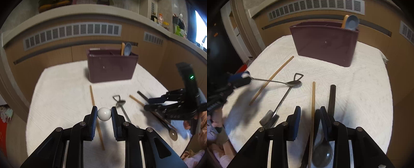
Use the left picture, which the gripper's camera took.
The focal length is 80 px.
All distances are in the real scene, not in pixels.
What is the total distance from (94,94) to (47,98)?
164 millimetres

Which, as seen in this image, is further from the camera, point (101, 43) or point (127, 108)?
point (101, 43)

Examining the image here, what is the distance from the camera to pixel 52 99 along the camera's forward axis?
217 millimetres

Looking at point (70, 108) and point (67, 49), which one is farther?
point (67, 49)

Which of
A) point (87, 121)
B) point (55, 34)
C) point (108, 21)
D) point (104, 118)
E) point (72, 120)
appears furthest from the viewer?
point (108, 21)

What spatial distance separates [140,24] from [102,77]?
472 millimetres

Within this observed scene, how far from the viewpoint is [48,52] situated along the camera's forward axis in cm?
33.5

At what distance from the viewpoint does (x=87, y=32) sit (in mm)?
343

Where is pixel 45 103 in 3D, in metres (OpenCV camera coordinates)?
(-0.186, 0.052, 0.200)

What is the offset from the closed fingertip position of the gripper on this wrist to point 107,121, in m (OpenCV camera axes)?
(0.010, 0.050, 0.054)

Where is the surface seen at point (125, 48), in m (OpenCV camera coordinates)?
(0.088, -0.159, 0.294)

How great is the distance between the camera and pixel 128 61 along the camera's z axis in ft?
0.858

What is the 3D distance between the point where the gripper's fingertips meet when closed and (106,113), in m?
0.023

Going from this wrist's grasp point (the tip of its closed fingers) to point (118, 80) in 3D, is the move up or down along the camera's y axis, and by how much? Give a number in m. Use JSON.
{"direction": "up", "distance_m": 0.061}

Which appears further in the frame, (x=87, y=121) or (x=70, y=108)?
(x=70, y=108)

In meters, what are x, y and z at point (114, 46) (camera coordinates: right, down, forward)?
(0.068, -0.256, 0.445)

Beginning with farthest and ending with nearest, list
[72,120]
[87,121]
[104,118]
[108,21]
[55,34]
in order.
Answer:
[108,21] > [55,34] > [72,120] > [104,118] > [87,121]

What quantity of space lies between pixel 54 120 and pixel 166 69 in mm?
972

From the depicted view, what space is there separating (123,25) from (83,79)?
15.85 inches

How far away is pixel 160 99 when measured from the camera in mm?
183

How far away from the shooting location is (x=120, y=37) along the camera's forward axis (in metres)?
0.411

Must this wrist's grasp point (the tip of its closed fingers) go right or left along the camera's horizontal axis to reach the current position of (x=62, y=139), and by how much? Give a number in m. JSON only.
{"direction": "left", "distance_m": 0.037}

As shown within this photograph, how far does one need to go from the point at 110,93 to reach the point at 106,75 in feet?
0.222

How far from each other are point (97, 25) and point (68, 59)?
255 millimetres

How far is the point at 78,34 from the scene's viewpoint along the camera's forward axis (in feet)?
1.100

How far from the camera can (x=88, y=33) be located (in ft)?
1.137

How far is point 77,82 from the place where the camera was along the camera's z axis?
0.288 meters
